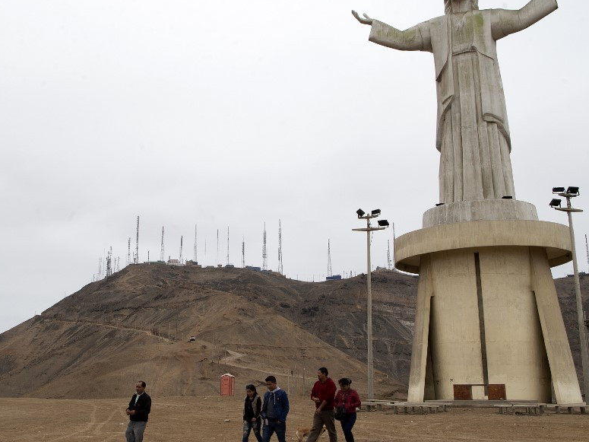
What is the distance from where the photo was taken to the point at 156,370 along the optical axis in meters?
46.8

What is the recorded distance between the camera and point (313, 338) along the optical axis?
60.5 meters

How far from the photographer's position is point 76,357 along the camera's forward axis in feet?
200

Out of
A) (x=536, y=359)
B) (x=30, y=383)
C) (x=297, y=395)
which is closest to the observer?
(x=536, y=359)

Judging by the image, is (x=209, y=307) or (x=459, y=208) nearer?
(x=459, y=208)

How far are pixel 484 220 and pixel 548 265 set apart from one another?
3.38 metres

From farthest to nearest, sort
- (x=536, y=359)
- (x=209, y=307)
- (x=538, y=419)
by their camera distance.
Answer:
(x=209, y=307)
(x=536, y=359)
(x=538, y=419)

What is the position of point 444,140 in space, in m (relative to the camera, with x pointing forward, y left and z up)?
(24.08, -5.49, 2.95)

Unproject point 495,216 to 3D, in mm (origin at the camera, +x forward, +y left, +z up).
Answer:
(21824, -6620, 155)

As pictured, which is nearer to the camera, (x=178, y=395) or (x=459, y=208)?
(x=459, y=208)

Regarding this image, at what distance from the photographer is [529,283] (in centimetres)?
2191

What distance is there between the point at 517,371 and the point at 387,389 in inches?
1135

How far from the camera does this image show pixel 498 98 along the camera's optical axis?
77.6 ft

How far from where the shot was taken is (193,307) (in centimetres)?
6929

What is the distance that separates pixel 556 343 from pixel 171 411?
533 inches

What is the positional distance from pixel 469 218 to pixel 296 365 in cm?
3305

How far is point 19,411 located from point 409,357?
46190 mm

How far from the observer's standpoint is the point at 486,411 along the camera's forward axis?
1954cm

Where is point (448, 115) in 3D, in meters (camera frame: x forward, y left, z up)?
(24.09, -5.64, 3.87)

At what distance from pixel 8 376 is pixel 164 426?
160 ft

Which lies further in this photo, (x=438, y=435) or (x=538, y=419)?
(x=538, y=419)

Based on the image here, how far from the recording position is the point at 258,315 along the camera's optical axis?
63.4 m

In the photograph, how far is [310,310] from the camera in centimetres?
7973
